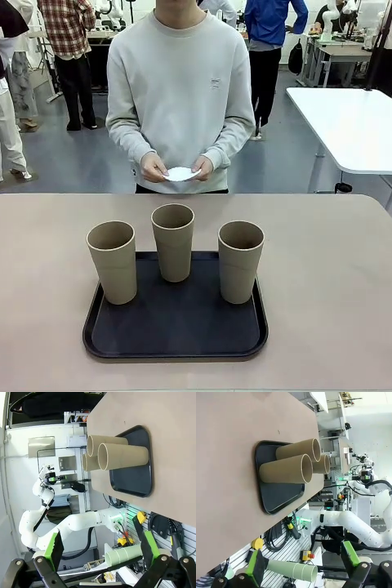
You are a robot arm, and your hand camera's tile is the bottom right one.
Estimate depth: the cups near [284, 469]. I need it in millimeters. 419
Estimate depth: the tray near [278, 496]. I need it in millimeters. 567
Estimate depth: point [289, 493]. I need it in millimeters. 643
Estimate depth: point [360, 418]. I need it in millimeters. 3697
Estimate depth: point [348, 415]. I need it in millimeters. 3529
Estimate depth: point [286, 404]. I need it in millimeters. 591
